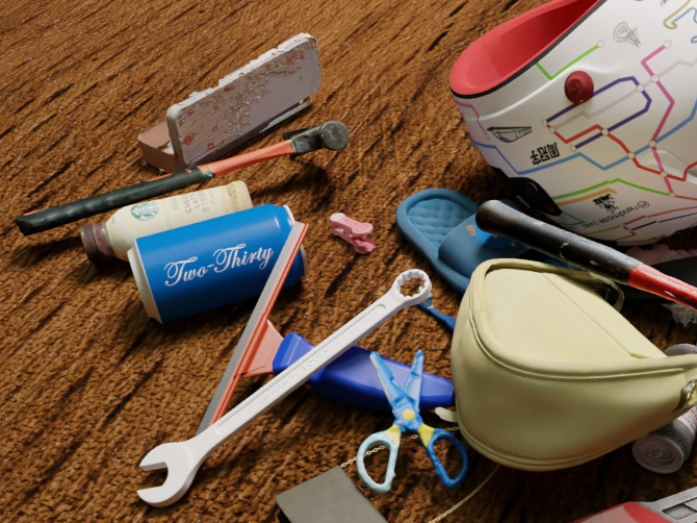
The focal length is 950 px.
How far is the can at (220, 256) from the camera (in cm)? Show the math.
Endpoints: (131, 265), (294, 222)
Physical size ≈ 15.3 cm
Size in the image = √((294 - 131)² + (265 - 222)²) = 169 px
Distance = focal length · physical size / size in the image = 950 · 15.3 / 169 = 86.0 cm
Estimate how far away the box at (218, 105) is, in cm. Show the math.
Endpoints: (144, 161), (318, 62)
Physical size ≈ 23.0 cm
Size in the image = √((318 - 144)² + (161 - 62)²) = 200 px
Distance = focal length · physical size / size in the image = 950 · 23.0 / 200 = 109.2 cm
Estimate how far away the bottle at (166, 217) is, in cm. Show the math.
Endpoints: (85, 251), (244, 182)
Physical size ≈ 17.0 cm
Size in the image = √((244 - 85)² + (251 - 182)²) = 173 px
Distance = focal length · physical size / size in the image = 950 · 17.0 / 173 = 93.4 cm
